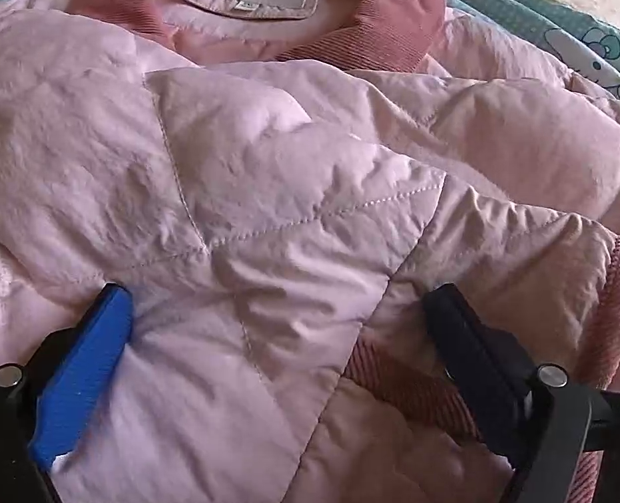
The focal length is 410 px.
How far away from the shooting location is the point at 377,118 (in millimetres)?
127

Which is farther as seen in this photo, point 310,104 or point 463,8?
point 463,8

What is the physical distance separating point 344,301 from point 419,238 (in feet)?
0.082

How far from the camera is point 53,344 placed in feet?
0.244

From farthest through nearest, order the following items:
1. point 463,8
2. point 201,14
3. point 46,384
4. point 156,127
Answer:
point 463,8, point 201,14, point 156,127, point 46,384

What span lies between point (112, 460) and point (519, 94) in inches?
6.58

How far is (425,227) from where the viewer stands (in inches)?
3.99

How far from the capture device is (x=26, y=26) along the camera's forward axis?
0.421 feet

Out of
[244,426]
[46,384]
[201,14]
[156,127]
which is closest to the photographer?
[46,384]

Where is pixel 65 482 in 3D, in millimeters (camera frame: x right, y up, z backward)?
(-54, -57, -71)

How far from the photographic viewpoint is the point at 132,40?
0.413 feet

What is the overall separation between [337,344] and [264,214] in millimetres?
36

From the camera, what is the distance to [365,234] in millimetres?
99

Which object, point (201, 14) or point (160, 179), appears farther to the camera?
point (201, 14)

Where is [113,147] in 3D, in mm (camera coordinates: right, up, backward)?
(-55, 28, -103)

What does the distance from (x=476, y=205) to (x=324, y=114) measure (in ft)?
0.177

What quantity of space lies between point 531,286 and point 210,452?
8.6 centimetres

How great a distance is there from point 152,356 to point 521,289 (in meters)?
0.092

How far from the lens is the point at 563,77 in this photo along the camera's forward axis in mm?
178

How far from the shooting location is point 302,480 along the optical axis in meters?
0.082

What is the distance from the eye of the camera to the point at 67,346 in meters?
0.074

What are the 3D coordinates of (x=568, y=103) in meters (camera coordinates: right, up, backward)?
(0.100, 0.052, -0.127)
